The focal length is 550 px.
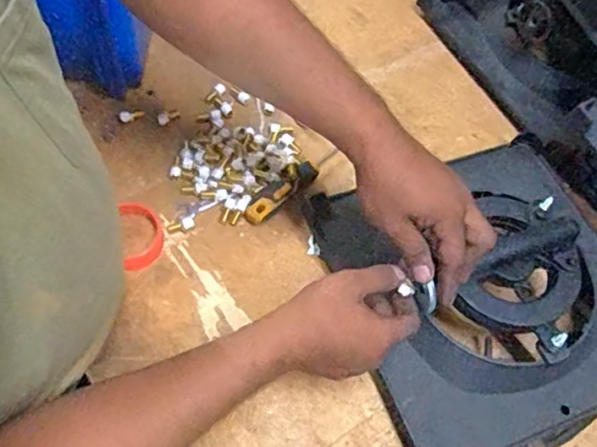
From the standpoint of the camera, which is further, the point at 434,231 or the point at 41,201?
the point at 434,231

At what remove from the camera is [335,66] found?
1.328ft

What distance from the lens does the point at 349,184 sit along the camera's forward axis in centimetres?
62.4

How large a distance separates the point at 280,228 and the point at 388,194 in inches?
7.57

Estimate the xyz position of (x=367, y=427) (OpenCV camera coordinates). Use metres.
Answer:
(0.064, 0.191, 0.507)

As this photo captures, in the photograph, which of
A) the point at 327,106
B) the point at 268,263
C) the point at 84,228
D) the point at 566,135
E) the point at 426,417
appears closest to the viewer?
the point at 84,228

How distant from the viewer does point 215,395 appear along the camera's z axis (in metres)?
0.39

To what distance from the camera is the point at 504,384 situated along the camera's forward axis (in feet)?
1.66

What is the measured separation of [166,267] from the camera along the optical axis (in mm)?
555

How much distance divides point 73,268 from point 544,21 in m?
0.61

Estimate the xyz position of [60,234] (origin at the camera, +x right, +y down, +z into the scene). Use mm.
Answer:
(-142, 6, 321)

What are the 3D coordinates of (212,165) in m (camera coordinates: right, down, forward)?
(-0.093, -0.063, 0.593)

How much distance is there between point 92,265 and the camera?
0.36 m

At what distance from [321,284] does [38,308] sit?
205mm

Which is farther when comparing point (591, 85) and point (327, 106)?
point (591, 85)

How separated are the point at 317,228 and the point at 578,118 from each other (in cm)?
32.3

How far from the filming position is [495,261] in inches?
19.76

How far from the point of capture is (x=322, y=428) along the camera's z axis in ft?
1.65

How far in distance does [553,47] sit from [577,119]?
0.10m

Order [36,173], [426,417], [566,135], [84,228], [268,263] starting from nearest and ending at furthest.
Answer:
[36,173] < [84,228] < [426,417] < [268,263] < [566,135]

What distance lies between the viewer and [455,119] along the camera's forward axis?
70.3 cm

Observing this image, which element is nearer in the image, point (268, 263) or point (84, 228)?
point (84, 228)

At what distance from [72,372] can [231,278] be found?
19.4cm
